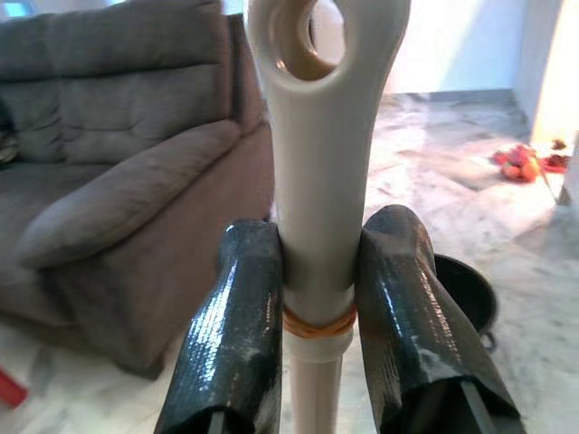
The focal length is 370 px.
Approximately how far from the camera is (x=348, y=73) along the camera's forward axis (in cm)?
6.3

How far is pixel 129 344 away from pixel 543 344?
3.454 feet

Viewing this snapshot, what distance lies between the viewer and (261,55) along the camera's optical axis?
2.67 inches

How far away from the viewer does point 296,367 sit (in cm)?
11.6

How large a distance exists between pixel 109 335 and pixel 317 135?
1.014 meters

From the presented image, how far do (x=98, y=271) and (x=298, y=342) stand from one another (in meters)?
0.833

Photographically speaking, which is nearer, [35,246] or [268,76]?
[268,76]

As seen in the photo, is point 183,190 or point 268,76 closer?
point 268,76

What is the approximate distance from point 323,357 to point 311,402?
0.102ft

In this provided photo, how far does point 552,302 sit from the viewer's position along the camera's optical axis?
1070mm

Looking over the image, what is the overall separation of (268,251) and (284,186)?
0.048ft

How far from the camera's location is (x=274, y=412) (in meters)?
0.069

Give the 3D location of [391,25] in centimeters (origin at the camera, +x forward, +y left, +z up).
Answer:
(6.1, -1.6, 3.2)

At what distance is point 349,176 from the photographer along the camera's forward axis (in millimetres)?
77

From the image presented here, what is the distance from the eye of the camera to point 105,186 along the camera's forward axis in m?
0.860

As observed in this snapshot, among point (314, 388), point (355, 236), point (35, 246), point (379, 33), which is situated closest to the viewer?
point (379, 33)

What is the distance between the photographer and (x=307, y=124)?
0.069 m

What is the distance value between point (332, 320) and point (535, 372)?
3.436 ft

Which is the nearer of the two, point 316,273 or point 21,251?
point 316,273

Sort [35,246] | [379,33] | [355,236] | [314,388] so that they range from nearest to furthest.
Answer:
[379,33] < [355,236] < [314,388] < [35,246]

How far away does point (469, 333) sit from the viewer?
6.8 cm

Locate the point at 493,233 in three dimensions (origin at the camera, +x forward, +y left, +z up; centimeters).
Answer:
(137.9, -75.1, -6.7)

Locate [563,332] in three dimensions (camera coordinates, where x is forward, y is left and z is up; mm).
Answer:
(981, -718, -310)
